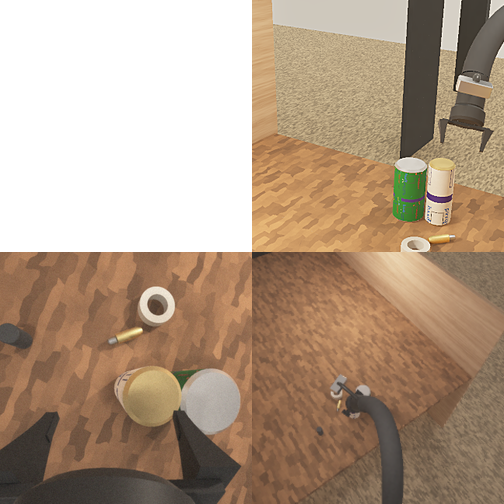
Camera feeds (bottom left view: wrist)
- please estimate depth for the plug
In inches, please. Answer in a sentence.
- From the lens, the plug is about 10.7 inches away.
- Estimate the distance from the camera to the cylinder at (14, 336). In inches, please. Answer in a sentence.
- The cylinder at (14, 336) is at a depth of 8.7 inches.
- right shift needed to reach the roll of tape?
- Yes
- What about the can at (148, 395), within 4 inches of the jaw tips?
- Yes
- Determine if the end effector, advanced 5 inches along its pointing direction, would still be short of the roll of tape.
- Yes
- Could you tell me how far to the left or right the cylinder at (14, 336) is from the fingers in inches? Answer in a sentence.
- The side-to-side move that centers the gripper on the cylinder at (14, 336) is 5.1 inches to the left.
